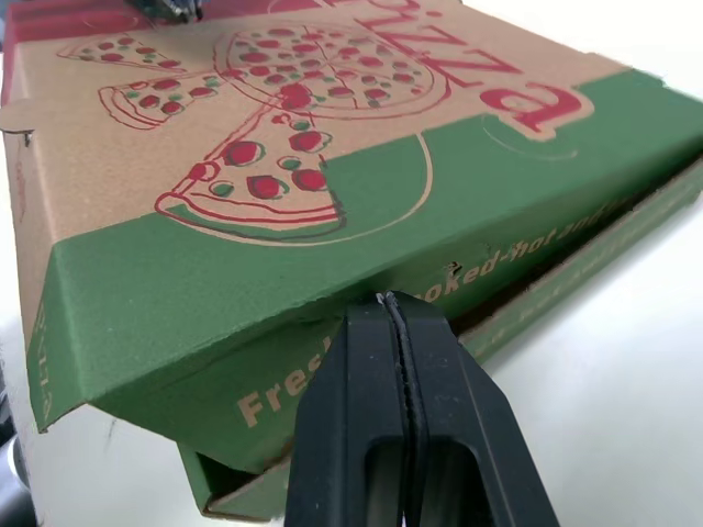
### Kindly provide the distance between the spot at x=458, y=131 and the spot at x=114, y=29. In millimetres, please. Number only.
154

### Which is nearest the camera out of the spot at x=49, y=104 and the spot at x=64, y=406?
spot at x=64, y=406

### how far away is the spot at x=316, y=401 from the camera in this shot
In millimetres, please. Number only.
65

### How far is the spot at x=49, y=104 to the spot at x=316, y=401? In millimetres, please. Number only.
131

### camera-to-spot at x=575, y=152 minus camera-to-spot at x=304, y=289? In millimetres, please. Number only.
53

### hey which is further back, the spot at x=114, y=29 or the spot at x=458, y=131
spot at x=114, y=29

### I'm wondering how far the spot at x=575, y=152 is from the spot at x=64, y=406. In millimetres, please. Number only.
156

